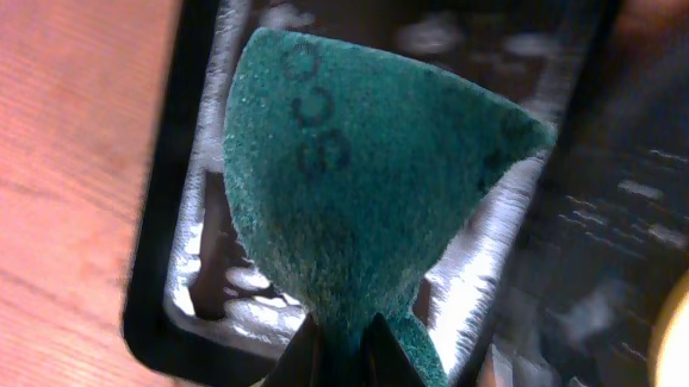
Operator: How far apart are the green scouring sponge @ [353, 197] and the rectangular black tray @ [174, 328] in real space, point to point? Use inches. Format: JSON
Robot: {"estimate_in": 7.7}
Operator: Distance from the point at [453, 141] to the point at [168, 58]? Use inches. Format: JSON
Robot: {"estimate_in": 7.4}
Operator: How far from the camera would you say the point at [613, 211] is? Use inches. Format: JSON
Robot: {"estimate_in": 7.8}
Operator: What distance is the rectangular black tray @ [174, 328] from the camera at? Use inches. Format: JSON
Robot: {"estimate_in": 9.0}
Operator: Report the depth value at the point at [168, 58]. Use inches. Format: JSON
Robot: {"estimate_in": 8.4}
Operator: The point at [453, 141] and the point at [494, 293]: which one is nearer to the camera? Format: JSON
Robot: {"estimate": "point at [453, 141]"}
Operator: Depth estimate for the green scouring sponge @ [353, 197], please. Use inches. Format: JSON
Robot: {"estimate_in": 3.2}
